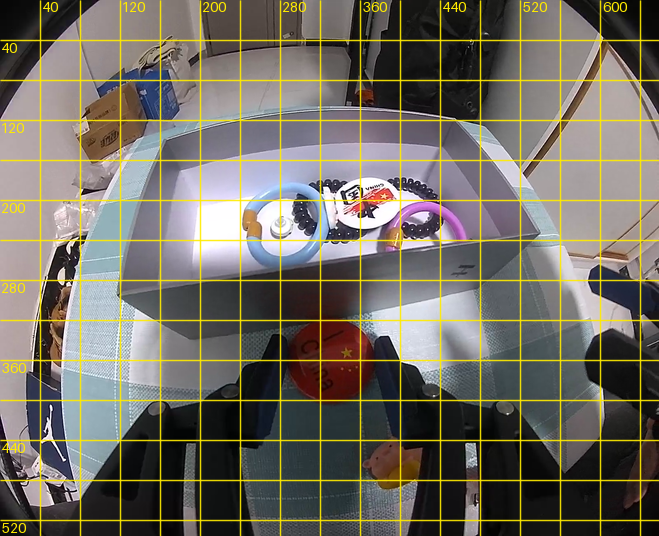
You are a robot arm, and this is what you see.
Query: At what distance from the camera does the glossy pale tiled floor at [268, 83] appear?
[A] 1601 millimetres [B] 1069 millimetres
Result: B
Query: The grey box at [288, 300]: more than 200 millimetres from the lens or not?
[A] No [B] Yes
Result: A
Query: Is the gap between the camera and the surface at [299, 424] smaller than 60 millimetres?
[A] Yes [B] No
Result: B
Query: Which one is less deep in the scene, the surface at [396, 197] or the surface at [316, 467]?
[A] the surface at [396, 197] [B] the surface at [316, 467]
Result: B
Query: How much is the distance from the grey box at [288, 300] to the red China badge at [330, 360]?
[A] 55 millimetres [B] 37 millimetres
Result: B
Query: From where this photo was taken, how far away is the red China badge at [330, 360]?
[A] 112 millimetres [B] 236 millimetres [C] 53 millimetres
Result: A
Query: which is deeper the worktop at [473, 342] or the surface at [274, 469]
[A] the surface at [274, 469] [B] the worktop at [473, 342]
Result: B
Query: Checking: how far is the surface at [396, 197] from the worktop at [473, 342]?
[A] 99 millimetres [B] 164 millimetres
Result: A
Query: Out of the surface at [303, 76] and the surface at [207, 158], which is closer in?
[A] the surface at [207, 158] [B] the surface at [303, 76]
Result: A
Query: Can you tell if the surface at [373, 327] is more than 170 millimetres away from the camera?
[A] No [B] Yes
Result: A
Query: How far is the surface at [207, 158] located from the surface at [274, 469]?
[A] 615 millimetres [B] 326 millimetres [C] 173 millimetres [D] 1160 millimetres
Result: C
